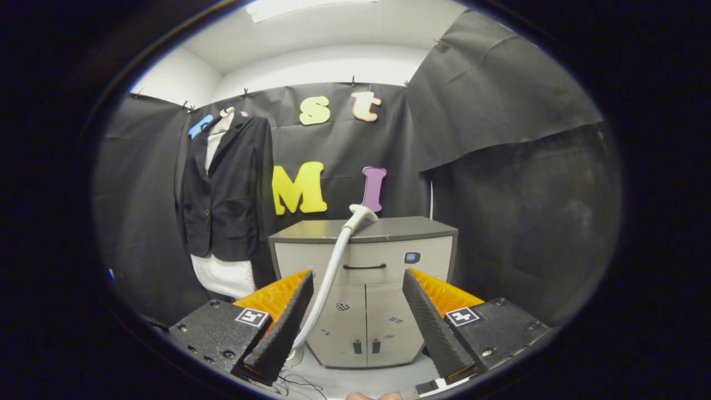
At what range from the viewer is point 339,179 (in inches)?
39.86

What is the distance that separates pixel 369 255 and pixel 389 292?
6.22 inches

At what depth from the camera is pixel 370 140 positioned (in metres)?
1.034

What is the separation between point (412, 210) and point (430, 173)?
0.282m

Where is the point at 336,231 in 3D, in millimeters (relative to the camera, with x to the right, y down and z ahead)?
(-72, 85, 552)

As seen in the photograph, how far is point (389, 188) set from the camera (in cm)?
112.2

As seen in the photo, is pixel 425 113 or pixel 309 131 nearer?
pixel 425 113

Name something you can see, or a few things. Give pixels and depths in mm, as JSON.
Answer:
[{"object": "white shirt", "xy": [222, 275], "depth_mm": 464}]

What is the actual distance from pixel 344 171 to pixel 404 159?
0.386 meters

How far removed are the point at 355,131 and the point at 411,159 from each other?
393 millimetres

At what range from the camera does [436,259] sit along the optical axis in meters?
0.486

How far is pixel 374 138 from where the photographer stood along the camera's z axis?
3.400 ft

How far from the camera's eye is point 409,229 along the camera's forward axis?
21.25 inches

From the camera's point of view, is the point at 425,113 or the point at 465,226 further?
the point at 425,113

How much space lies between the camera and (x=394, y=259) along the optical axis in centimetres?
48.8

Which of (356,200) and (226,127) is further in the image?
(356,200)

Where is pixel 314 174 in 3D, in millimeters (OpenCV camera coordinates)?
(-251, -203, 955)

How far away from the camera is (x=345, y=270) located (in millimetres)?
489
